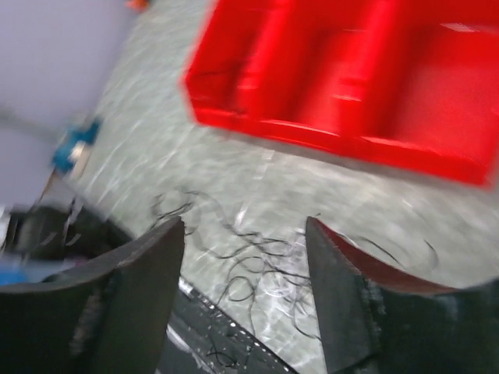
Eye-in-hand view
- How far does the red tray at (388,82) sit to either side of the jaws?
- right: 139 mm
- Forward distance along the tool axis, fingertips to the red tray?
- 200 mm
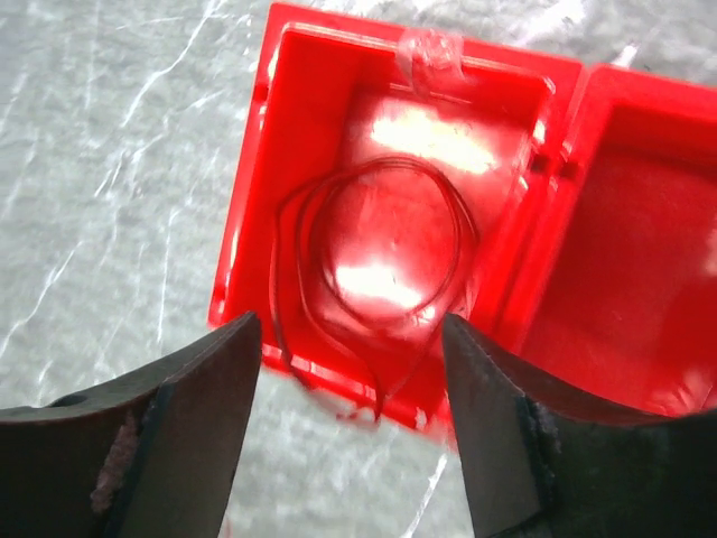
- How far does the red tray at (580,168) sit to either side of the jaws?
- right: 77 mm
- Forward distance along the tool axis, fingertips to the red tray at (580,168)?
- 40 mm
